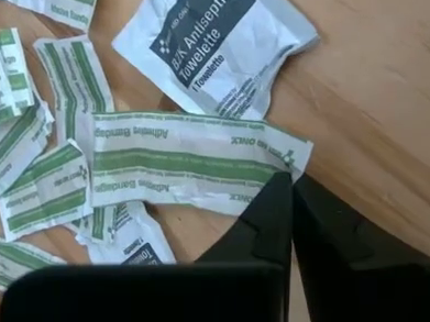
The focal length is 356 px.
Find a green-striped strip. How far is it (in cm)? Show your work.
Pixel: (183, 162)
Edges: (190, 205), (196, 116)
Size in the image = sqrt((196 - 190)^2 + (205 - 116)^2) = 89 px
Actual size ≈ 3.3 cm
Distance = focal length * actual size / size in the image = 356 * 3.3 / 89 = 13.2 cm
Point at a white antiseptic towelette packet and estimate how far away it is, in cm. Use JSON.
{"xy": [218, 27], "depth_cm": 11.2}
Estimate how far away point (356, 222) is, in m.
0.071
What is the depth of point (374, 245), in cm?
6.2
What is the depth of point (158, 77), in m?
0.126
